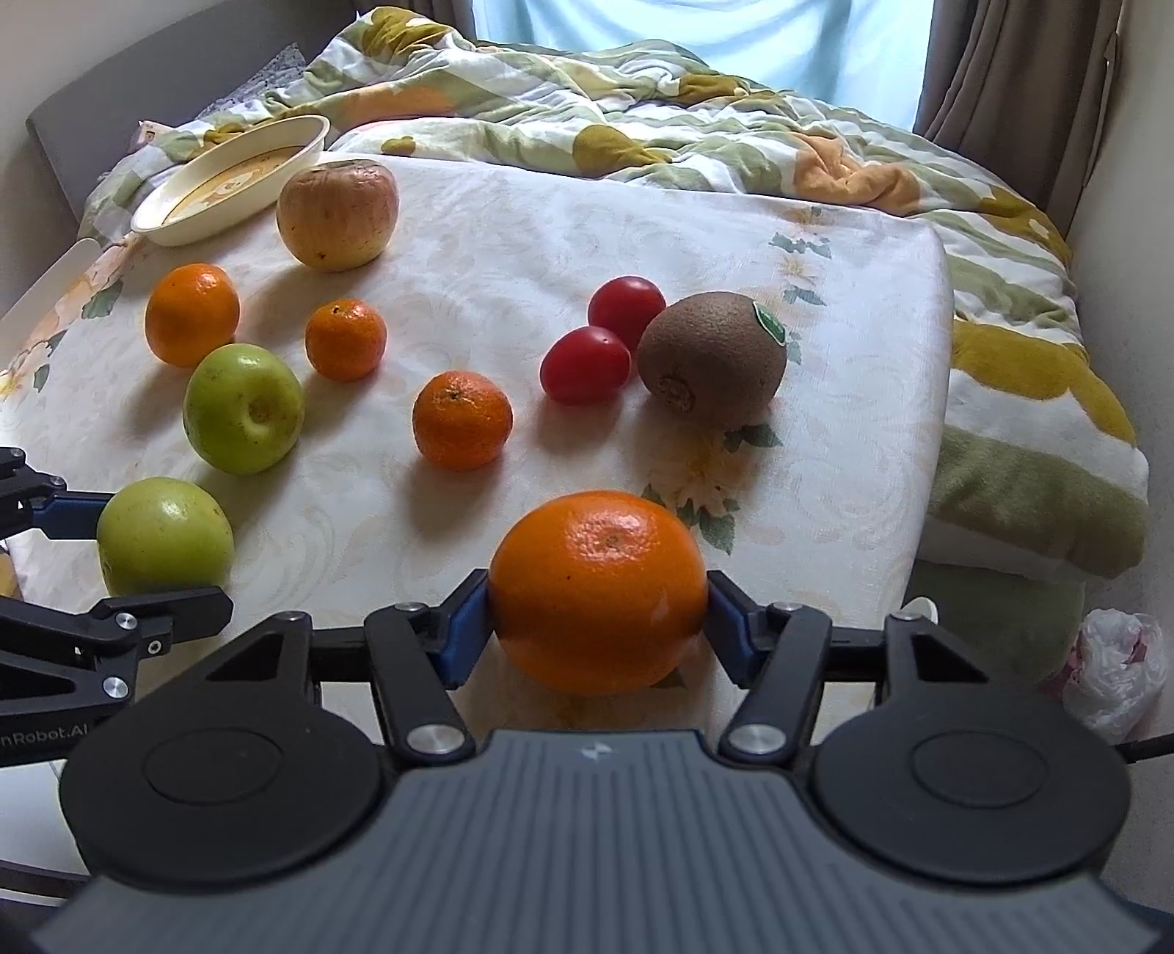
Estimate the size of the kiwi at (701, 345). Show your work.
Actual size ≈ 4.9 cm
Endpoints: (661, 312), (768, 402)
Size in the image = √((768 − 661)² + (402 − 312)²) = 140 px
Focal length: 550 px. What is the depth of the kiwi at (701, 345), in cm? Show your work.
Depth = focal length × actual size / size in the image = 550 × 4.9 / 140 = 19.2 cm
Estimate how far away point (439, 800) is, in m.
0.046
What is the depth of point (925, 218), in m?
0.625
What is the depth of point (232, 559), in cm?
15.3
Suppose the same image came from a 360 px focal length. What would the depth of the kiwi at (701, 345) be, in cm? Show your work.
Depth = focal length × actual size / size in the image = 360 × 4.9 / 140 = 12.6 cm
